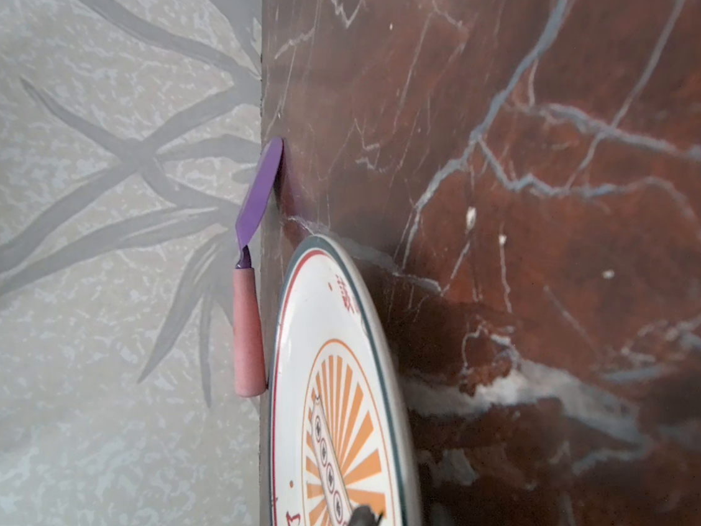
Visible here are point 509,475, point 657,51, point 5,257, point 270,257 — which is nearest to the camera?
point 657,51

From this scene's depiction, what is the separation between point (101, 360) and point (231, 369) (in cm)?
12.4

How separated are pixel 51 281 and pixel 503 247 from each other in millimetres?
485

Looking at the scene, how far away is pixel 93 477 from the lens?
0.43 m

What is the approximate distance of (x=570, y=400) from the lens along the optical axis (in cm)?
7.0

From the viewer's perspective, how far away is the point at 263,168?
34.4cm

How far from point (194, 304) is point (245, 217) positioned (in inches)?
7.08

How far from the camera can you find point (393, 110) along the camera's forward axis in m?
0.15

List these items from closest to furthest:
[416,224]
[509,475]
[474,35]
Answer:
[509,475] < [474,35] < [416,224]

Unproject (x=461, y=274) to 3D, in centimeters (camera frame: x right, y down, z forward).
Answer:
(2.8, 0.3, 10.3)

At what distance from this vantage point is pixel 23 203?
452mm

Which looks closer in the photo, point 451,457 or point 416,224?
point 451,457

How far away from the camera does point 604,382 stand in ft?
0.21

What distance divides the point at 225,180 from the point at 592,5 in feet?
1.59

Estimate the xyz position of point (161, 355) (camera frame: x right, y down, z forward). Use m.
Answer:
(-0.198, 0.094, 0.469)

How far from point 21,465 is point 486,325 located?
1.625 feet

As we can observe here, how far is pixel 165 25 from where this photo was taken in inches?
20.52

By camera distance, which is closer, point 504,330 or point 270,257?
point 504,330

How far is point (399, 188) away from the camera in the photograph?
139 millimetres

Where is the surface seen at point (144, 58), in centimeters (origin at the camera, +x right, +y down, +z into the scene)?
(-22.5, -21.1, 50.8)

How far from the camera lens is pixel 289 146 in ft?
1.03

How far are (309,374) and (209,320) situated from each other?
321 millimetres
